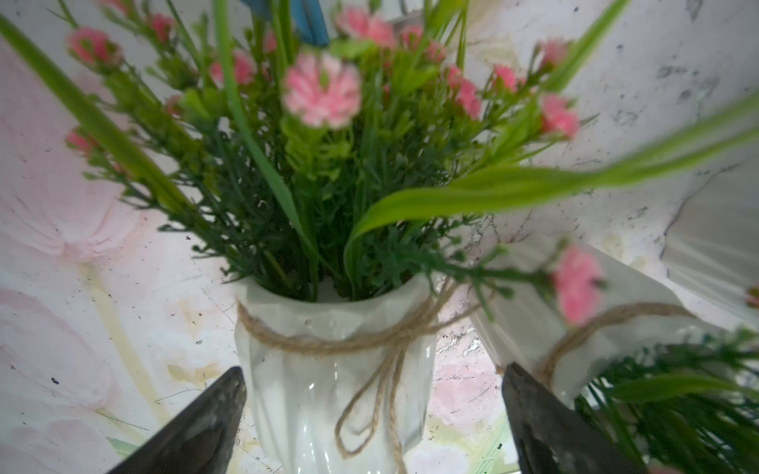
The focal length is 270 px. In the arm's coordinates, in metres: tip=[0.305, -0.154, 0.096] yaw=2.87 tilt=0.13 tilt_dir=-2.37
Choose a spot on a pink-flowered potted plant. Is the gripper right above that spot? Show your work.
Pink-flowered potted plant: at (327, 369)
Going straight down, the gripper lands at: (367, 269)
Error right in the image ≈ -0.016 m
Error up in the image ≈ 0.011 m, ignoring height (the point only appears below the landing spot because of the viewpoint)
Image right, in the arm's axes = (cos(yaw), sin(yaw)) = (cos(2.87), sin(2.87)) = (-0.963, 0.268)
Image up, in the arm's axes = (-sin(yaw), cos(yaw)) = (-0.268, -0.963)
Move = error right × image right + error up × image up = -0.016 × (-0.963, 0.268) + 0.011 × (-0.268, -0.963) = (0.012, -0.015) m
New position = tip + move = (0.305, -0.154) + (0.012, -0.015) = (0.317, -0.169) m
Length of the move = √(0.012² + (-0.015)²) = 0.019 m
Lined up (within 0.02 m)? 0.019 < 0.02, so yes
